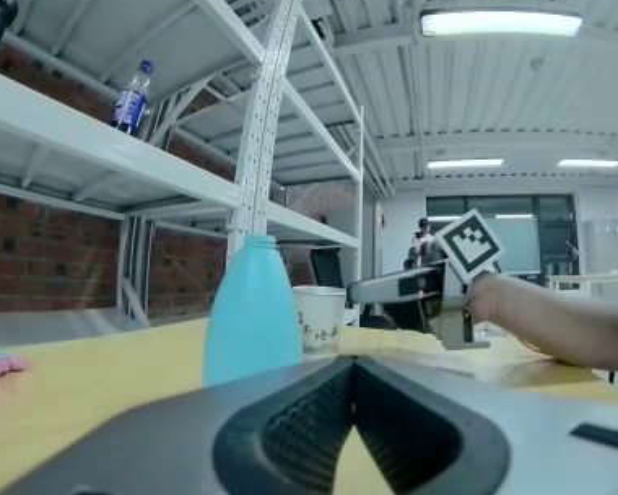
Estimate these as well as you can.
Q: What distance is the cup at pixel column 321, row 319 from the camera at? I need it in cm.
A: 30.0 centimetres
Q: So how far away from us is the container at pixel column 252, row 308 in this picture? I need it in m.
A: 0.177 metres
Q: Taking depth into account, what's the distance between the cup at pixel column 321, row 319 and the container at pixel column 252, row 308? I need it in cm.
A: 14.1 centimetres
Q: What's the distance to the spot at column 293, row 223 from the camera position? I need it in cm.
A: 78.1 centimetres
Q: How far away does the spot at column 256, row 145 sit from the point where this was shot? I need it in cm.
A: 60.1 centimetres
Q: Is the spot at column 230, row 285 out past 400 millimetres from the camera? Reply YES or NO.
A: NO
